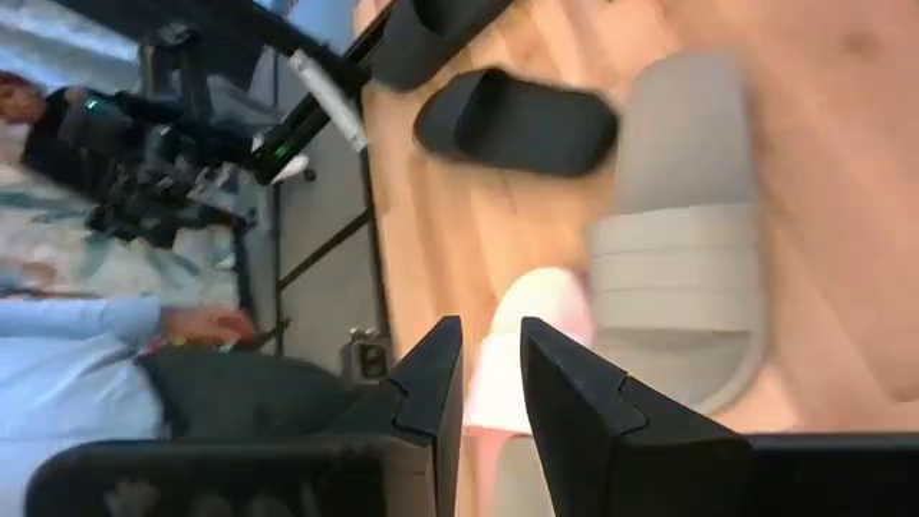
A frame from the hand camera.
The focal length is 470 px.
The gap from the gripper tips to the black slide at 506,122 is around 36.2 cm.
